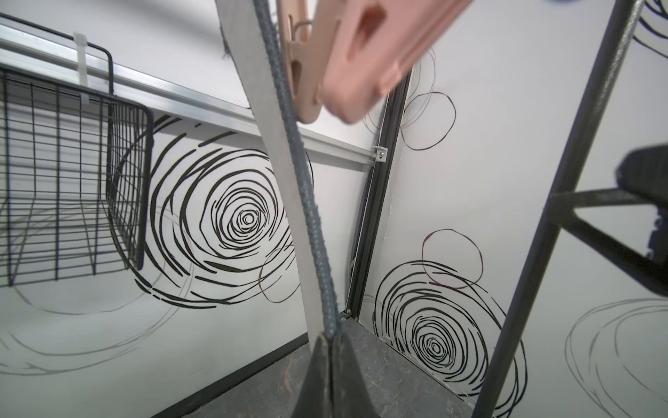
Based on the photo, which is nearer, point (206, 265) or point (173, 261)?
point (173, 261)

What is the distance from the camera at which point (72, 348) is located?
268 mm

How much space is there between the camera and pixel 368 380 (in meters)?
0.427

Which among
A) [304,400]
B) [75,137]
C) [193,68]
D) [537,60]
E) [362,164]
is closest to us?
[304,400]

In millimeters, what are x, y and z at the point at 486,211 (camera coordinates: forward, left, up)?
(443, -295, 0)

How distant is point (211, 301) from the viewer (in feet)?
1.257

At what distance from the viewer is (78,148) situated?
227mm

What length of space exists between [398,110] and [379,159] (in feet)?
0.366

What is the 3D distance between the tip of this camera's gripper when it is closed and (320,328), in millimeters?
7

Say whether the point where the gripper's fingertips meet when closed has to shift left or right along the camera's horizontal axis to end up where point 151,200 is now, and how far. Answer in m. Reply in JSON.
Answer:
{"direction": "left", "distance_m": 0.225}

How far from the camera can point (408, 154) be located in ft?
1.786

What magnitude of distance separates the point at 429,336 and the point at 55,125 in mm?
656

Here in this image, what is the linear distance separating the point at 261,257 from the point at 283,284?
89 millimetres

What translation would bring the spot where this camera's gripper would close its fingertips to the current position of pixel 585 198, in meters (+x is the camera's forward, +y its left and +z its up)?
(0.058, -0.167, 0.059)

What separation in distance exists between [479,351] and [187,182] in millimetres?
587

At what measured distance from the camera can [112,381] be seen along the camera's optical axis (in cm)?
29.9

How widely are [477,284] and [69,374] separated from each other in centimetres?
62.2

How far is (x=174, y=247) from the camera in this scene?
1.070 ft

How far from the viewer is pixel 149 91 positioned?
237mm

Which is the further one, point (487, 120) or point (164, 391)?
point (487, 120)

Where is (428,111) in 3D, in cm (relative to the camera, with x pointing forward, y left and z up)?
(51.0, -21.3, 20.5)

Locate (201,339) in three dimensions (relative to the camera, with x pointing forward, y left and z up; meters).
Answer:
(0.378, 0.211, -0.195)

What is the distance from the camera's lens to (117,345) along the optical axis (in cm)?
29.8

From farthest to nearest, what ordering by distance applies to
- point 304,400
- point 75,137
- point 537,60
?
1. point 537,60
2. point 75,137
3. point 304,400

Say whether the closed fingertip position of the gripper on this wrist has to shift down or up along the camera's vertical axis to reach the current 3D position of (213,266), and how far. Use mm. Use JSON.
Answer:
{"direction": "down", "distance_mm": 32}

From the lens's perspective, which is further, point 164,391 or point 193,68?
point 164,391

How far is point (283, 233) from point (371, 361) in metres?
0.299
